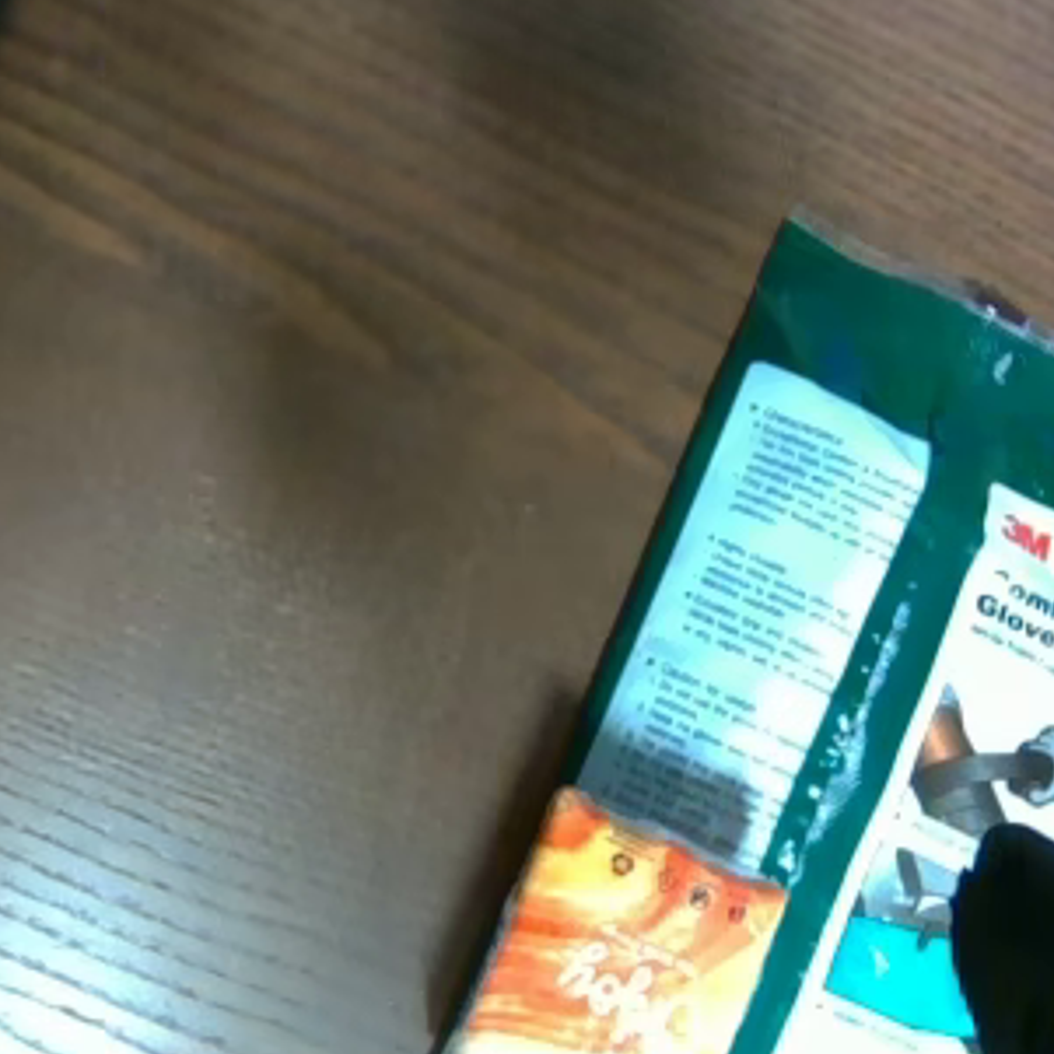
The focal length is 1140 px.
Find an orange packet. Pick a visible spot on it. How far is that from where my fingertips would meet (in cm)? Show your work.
Where the fingertips would meet: pixel (435, 889), depth ≈ 9.5 cm
Orange packet: pixel (632, 943), depth ≈ 23.3 cm
Forward = object depth - fingertip depth = 23.3 - 9.5 = 13.8 cm
Right of the fingertips ≈ 3.9 cm
Down from the fingertips ≈ 6.0 cm
Straight-line distance = √(forward² + right² + down²) = √(13.8² + 3.9² + 6.0²) = 15.5 cm
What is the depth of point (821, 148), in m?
0.30
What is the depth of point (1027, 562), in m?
0.29
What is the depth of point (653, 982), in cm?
23.2
